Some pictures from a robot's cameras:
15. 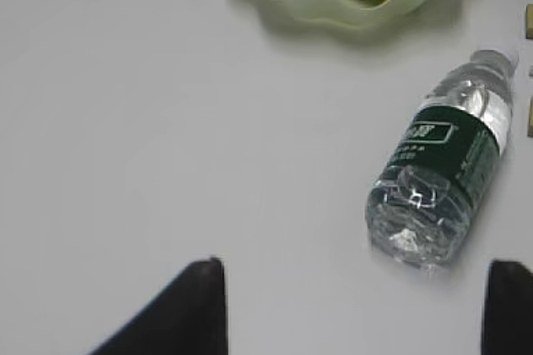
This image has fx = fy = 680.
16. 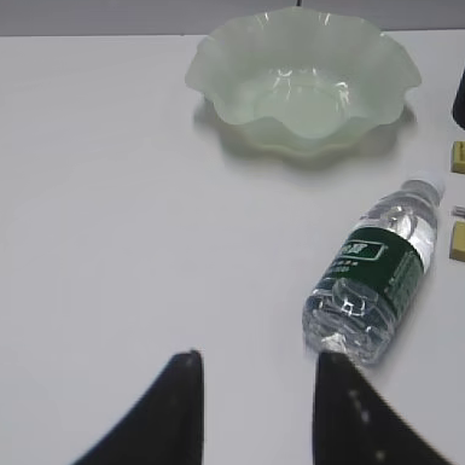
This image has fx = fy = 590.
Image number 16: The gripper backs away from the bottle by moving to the left.
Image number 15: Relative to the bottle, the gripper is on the left.
